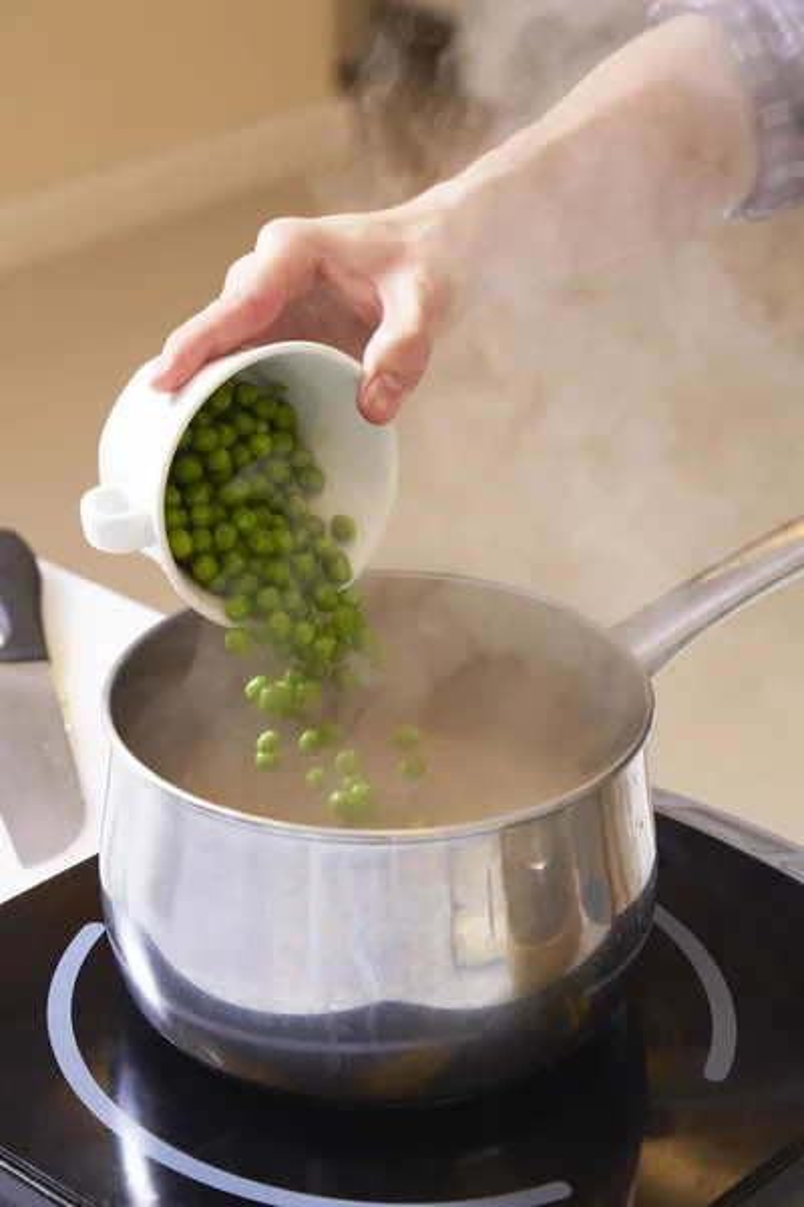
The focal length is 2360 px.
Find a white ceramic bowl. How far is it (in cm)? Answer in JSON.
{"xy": [169, 415], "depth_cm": 81.9}
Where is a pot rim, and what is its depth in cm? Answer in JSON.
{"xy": [386, 835], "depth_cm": 69.8}
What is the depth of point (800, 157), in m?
1.072
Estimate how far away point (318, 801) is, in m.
0.816
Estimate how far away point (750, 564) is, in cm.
80.1
